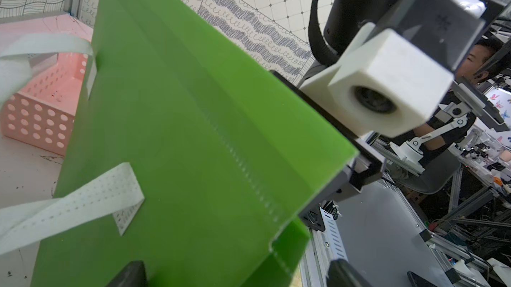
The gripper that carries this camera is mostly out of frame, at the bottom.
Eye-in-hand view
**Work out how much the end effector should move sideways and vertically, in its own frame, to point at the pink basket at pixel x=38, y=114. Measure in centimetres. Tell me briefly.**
Go 25.2 cm to the left and 2.5 cm down.

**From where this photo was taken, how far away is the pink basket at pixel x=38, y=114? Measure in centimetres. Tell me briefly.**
About 30.5 cm from the camera.

